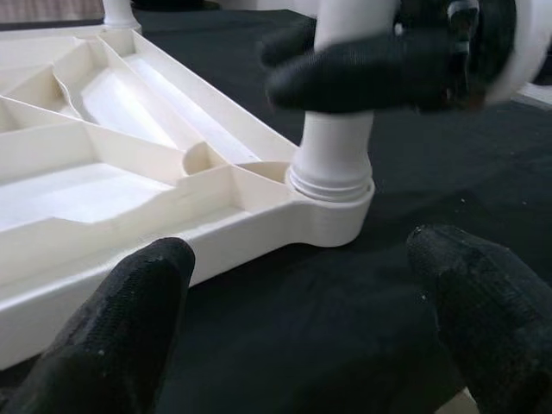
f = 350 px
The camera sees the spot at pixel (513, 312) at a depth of 2.5 in.
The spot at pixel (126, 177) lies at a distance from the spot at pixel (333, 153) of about 6.5 in.
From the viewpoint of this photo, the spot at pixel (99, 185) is 10.3 in away.
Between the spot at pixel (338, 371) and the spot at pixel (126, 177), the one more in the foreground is the spot at pixel (338, 371).
